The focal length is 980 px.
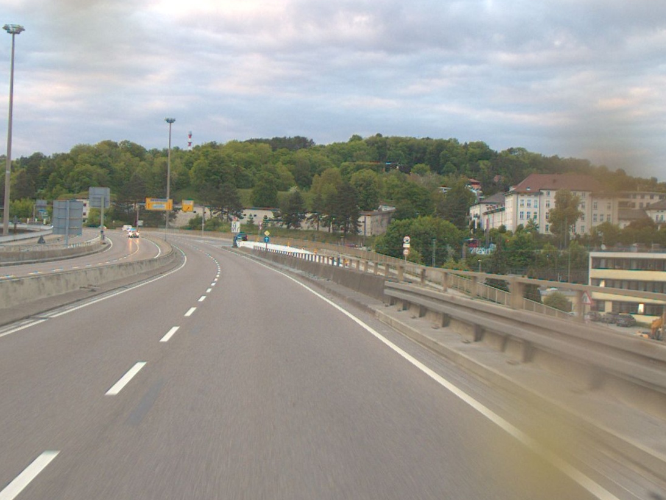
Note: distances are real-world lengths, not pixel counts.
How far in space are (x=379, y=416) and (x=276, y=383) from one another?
2303mm

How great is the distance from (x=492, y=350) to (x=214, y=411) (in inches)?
215

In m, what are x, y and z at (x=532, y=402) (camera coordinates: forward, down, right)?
(9.84, 1.44, 1.97)

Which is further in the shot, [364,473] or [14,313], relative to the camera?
[14,313]

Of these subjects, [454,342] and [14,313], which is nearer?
[454,342]

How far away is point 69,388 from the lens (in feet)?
35.0

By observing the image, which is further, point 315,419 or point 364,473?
point 315,419

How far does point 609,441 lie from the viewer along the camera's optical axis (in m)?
7.76

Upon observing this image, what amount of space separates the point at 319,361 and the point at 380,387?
2.86m

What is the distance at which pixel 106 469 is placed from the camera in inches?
268

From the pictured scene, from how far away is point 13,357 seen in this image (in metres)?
13.5

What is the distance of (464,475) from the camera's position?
22.3ft

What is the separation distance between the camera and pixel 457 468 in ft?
22.4

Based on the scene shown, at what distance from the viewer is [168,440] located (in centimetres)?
781

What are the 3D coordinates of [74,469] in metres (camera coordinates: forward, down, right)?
(6.78, 1.46, -1.79)

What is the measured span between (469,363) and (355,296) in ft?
50.4

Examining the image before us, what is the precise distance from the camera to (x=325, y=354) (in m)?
14.6

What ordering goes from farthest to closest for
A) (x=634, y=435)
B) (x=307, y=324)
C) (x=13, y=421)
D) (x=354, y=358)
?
(x=307, y=324), (x=354, y=358), (x=13, y=421), (x=634, y=435)

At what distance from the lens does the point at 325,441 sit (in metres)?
7.86

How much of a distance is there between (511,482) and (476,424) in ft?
6.94

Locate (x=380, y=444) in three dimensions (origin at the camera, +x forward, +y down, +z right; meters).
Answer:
(7.79, 1.47, 0.37)

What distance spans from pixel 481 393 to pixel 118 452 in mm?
4635

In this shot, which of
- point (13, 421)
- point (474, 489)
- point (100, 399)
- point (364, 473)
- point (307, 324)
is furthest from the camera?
point (307, 324)
